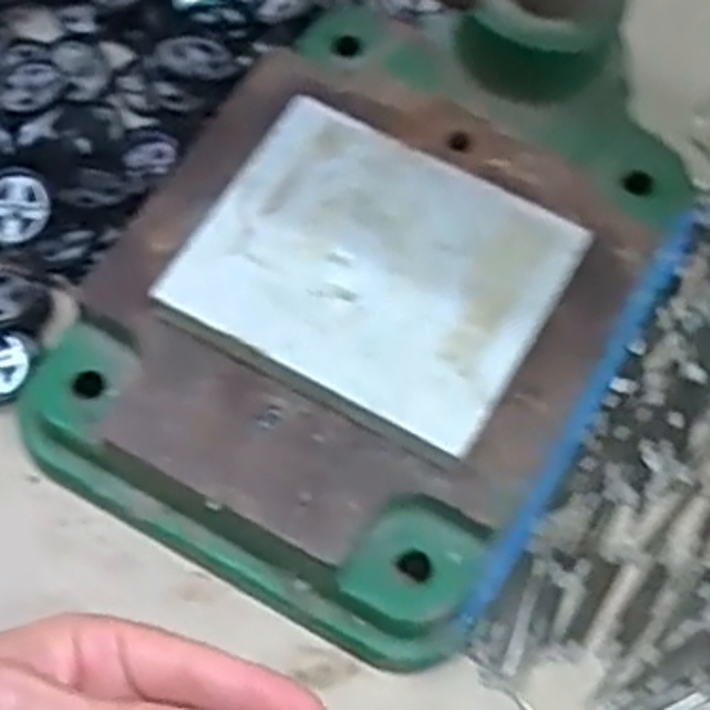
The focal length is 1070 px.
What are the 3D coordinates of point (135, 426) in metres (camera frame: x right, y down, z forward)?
(-0.067, 0.022, 0.322)

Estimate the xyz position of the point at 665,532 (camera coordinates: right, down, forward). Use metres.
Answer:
(0.104, 0.060, 0.362)

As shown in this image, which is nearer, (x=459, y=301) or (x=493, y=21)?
(x=459, y=301)

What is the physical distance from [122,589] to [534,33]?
232mm

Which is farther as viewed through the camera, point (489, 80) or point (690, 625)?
point (489, 80)

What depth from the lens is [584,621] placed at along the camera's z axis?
342mm

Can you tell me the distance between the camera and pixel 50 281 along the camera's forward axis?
38.1 centimetres

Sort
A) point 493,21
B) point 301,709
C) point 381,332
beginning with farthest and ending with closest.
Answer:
point 493,21 > point 381,332 > point 301,709

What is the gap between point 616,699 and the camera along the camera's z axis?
0.329 metres

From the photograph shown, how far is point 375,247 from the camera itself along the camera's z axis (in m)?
0.346

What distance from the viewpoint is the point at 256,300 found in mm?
333

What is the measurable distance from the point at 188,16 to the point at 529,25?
0.123 metres

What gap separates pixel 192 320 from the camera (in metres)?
0.328

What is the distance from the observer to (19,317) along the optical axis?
14.44 inches

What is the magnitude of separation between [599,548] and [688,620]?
0.118 ft

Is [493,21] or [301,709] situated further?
[493,21]

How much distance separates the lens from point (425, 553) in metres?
0.322

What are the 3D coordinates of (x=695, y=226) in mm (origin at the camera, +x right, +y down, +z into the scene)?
(126, -46, 419)

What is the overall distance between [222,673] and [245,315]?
11.1 cm

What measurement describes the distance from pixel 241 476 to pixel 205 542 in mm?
29

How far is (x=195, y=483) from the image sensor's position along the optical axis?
0.311 metres

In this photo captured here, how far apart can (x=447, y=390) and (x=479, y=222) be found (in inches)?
2.40

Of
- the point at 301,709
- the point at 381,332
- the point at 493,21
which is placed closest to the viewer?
the point at 301,709
